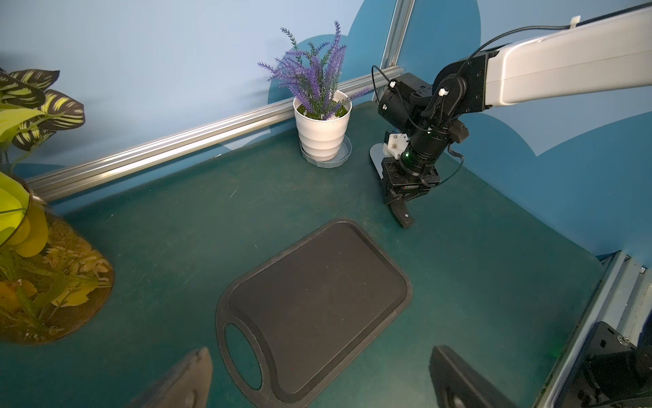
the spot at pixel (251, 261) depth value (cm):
40
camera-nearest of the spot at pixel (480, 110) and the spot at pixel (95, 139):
spot at pixel (480, 110)
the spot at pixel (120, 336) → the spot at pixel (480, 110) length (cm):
55
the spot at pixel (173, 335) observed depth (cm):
33
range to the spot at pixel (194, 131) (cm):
46
